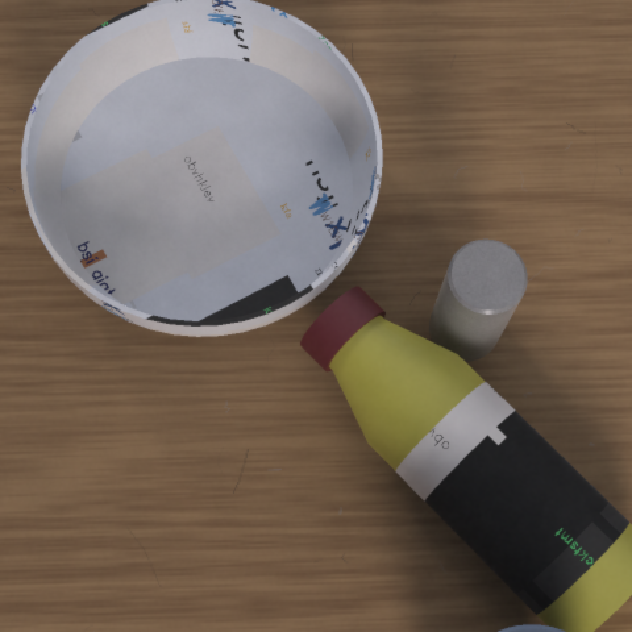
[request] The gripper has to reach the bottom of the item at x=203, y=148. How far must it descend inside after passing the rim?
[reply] Approximately 3 centimeters
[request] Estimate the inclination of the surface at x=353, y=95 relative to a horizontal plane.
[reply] Approximately 85°
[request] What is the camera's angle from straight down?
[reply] Approximately 18°
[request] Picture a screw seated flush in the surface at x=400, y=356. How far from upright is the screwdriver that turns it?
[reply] Approximately 21°
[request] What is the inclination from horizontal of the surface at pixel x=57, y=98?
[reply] Approximately 83°
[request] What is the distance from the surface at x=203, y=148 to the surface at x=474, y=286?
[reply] Approximately 13 centimeters
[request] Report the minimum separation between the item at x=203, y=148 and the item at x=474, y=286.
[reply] Approximately 3 centimeters
